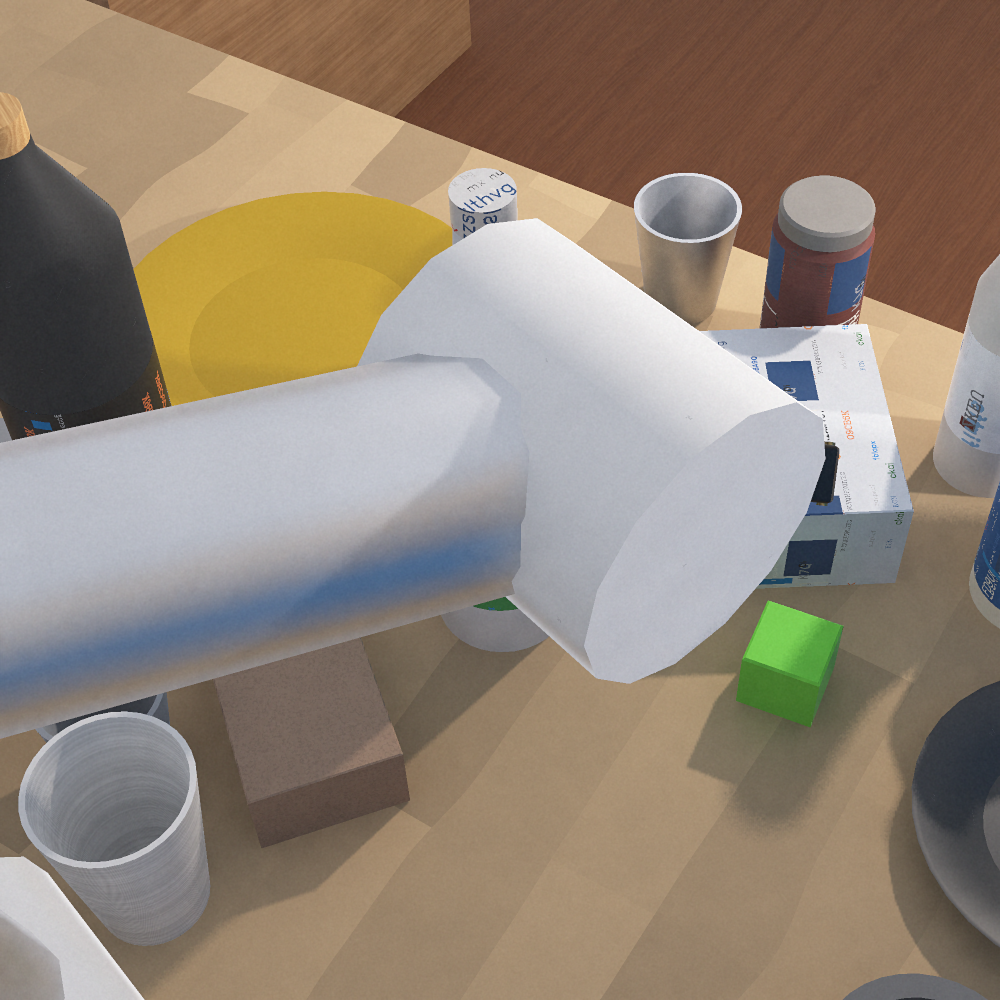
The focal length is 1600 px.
Length of the straight line joining point 661,843 and point 138,39 (centimetres)? 82.2 centimetres.
Along the viewing direction, how far away is the jar located at 819,254 (centimetres)? 94.8 centimetres.
Which one is less deep in the scene, the cup located at 684,262 or point 841,878? Point 841,878.
